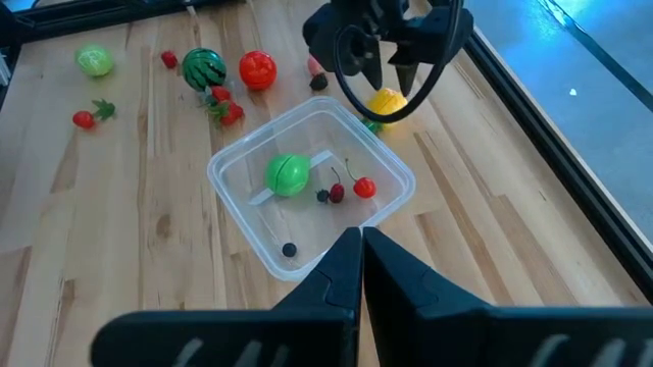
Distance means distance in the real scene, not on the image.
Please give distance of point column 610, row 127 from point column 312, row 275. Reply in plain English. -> Taking depth into account, point column 610, row 127 and point column 312, row 275 are 196.8 centimetres apart.
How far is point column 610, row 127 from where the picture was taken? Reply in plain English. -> The distance between the camera and point column 610, row 127 comes out to 151.6 centimetres.
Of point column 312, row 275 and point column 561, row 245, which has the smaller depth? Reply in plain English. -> In this photo, of point column 312, row 275 and point column 561, row 245, the one closer to the camera is point column 312, row 275.
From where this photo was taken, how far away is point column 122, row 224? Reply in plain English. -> Measured from the camera, point column 122, row 224 is 39.8 centimetres away.
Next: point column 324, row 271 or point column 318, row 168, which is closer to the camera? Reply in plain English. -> Between point column 324, row 271 and point column 318, row 168, the one that comes first in depth is point column 324, row 271.
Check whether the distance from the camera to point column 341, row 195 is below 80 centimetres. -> yes
